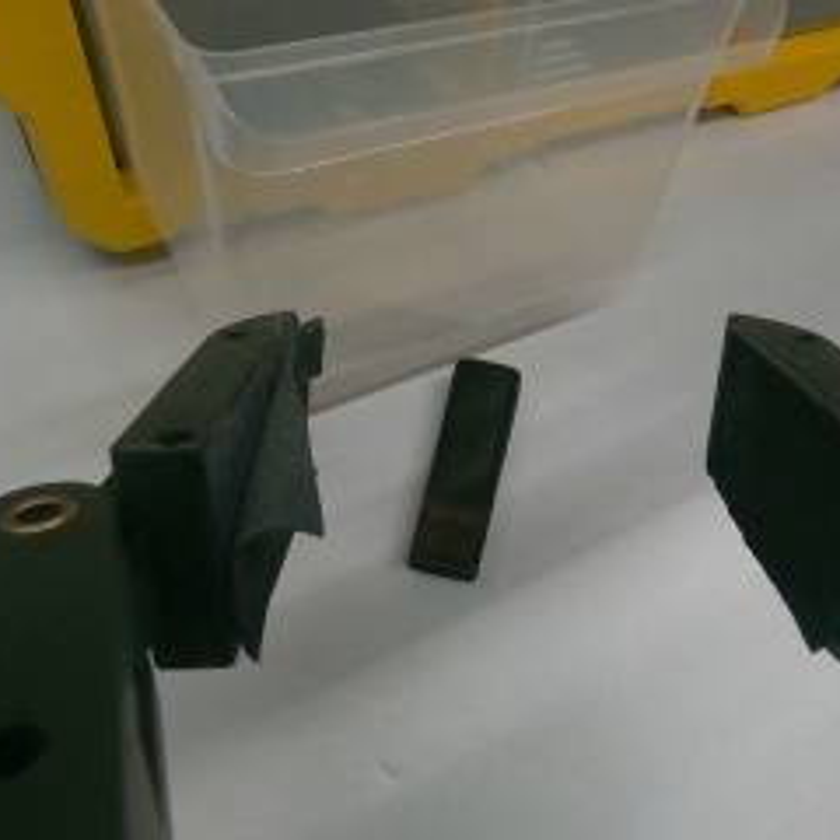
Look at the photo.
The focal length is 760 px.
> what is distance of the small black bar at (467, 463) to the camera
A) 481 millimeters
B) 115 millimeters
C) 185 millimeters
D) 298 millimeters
C
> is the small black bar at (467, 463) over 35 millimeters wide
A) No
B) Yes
A
